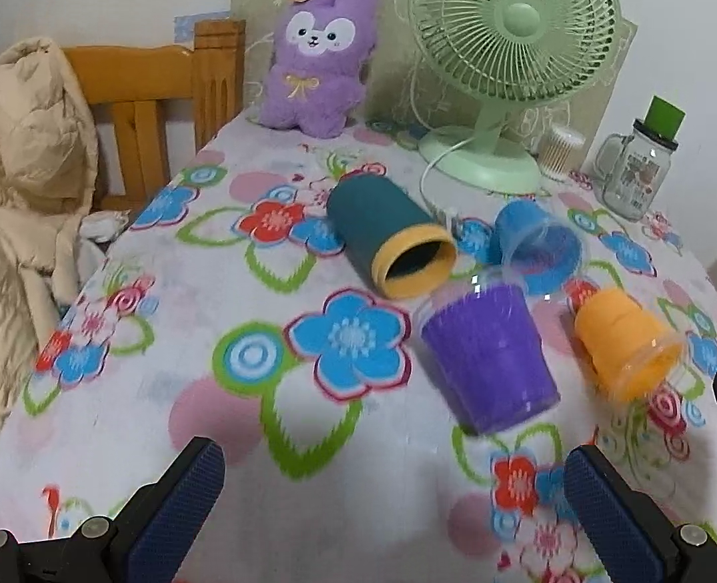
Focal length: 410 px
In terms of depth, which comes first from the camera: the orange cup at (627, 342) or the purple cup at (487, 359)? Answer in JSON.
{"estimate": "purple cup"}
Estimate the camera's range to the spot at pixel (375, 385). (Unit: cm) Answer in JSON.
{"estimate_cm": 24.9}
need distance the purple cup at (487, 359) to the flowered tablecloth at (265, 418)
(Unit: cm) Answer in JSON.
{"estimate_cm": 12.7}
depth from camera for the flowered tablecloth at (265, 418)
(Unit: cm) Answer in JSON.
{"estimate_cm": 22.3}
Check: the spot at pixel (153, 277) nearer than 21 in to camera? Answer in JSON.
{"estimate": true}
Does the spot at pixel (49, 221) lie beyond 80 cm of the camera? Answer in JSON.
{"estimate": false}
